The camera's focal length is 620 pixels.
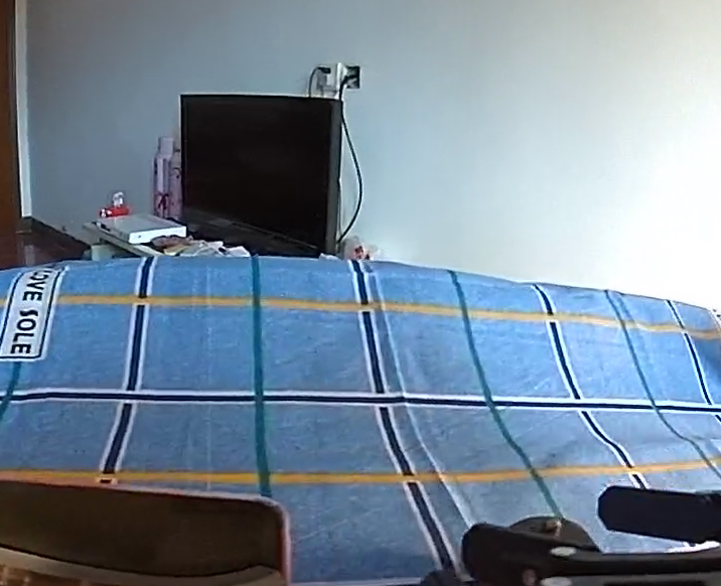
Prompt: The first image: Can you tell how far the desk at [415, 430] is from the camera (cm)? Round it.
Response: approximately 37 cm

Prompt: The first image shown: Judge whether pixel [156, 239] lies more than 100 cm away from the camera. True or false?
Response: true

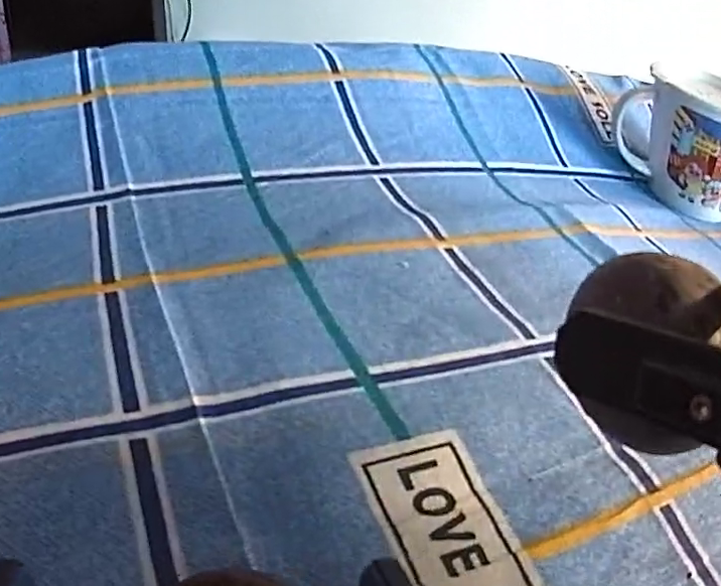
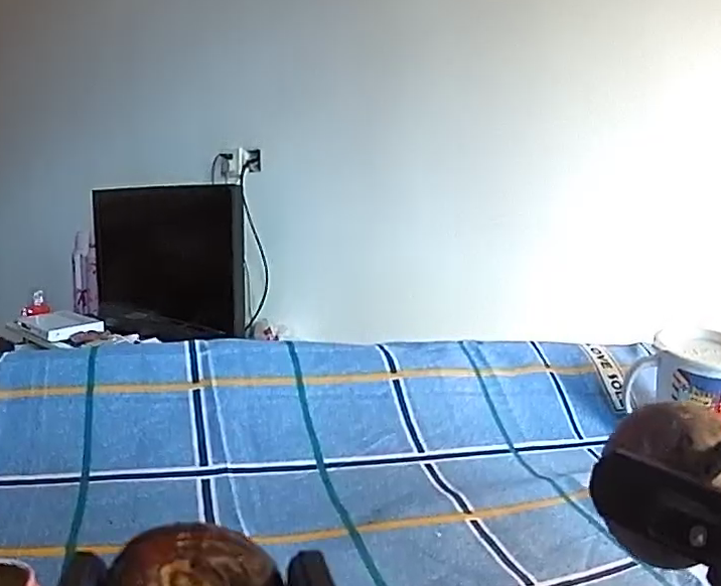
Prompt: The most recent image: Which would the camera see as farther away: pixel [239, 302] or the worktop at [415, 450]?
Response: pixel [239, 302]

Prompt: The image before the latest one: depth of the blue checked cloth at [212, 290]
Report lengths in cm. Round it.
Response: approximately 24 cm

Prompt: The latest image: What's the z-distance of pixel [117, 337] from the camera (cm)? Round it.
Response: approximately 195 cm

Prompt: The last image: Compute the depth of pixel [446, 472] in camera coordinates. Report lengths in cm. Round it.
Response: approximately 42 cm

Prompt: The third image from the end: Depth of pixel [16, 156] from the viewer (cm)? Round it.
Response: approximately 390 cm

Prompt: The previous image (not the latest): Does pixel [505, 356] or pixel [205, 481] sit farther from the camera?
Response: pixel [505, 356]

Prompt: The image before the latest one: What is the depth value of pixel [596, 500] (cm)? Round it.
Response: approximately 18 cm

